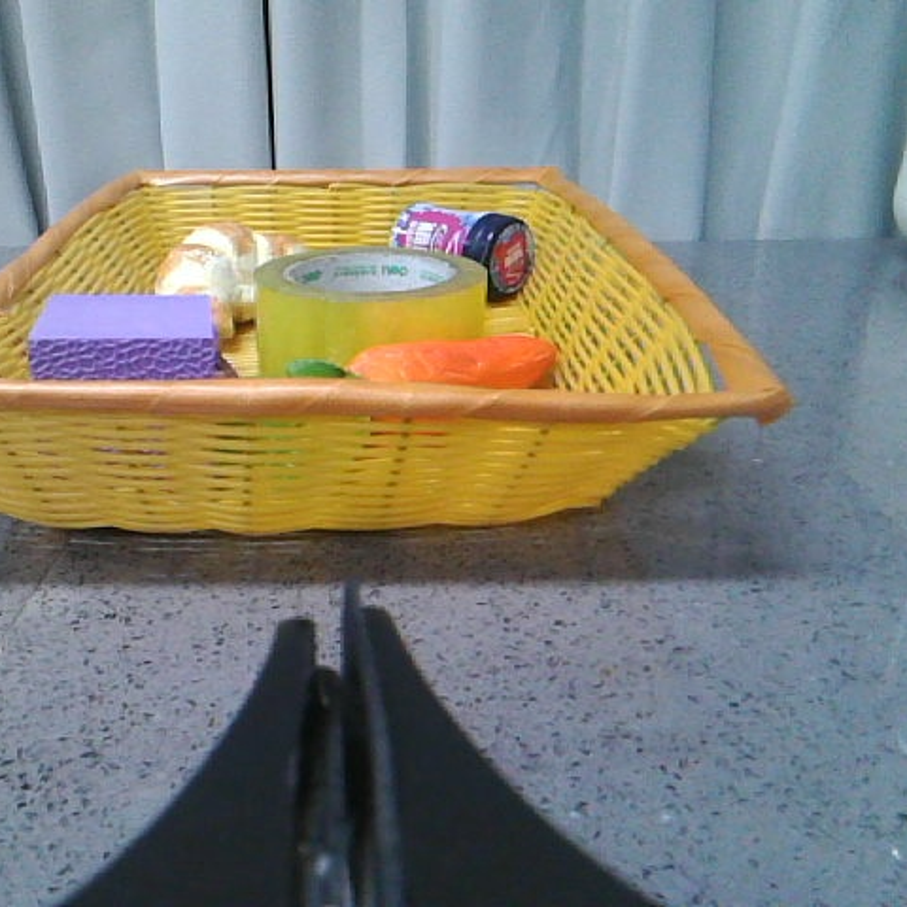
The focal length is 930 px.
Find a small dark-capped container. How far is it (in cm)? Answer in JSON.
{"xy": [471, 239], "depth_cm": 53.4}
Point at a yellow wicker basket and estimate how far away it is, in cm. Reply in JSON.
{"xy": [286, 454], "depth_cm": 27.9}
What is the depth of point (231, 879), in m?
0.064
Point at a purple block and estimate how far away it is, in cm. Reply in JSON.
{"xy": [125, 337], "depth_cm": 30.5}
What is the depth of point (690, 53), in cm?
67.9
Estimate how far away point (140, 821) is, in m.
0.215
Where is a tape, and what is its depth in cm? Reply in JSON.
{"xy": [371, 308], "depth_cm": 39.2}
